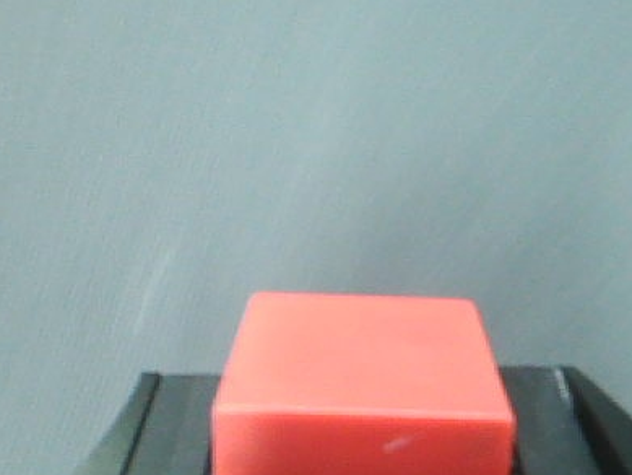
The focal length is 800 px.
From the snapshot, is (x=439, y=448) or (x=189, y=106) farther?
(x=189, y=106)

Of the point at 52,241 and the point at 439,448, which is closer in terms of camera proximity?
the point at 439,448

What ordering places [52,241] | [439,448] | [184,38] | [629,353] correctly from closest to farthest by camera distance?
[439,448] → [629,353] → [52,241] → [184,38]

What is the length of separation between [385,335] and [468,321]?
0.51 inches

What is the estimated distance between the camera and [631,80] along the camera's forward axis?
0.265 metres

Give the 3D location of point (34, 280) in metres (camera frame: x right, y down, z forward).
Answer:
(-0.088, 0.013, 0.258)

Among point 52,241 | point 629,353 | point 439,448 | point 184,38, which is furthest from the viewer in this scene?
point 184,38

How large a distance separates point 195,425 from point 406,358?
27mm

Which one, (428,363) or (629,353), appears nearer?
(428,363)

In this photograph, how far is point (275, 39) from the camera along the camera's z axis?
0.935 ft

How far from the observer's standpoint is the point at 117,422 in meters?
0.104

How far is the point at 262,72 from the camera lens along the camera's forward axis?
280 mm

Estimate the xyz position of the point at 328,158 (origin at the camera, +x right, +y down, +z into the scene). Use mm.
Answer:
(4, -26, 265)

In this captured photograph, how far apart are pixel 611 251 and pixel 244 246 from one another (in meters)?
0.114

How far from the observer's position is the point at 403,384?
0.305 feet

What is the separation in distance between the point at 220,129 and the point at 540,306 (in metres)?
0.120

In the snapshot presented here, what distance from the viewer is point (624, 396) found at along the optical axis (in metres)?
0.246

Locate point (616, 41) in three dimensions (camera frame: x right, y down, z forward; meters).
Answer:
(0.103, -0.067, 0.271)

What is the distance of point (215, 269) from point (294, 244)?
26 millimetres

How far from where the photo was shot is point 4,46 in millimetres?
294

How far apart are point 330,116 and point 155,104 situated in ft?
0.200

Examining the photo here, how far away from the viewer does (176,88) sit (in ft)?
0.921

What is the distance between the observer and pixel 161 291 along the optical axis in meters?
0.253
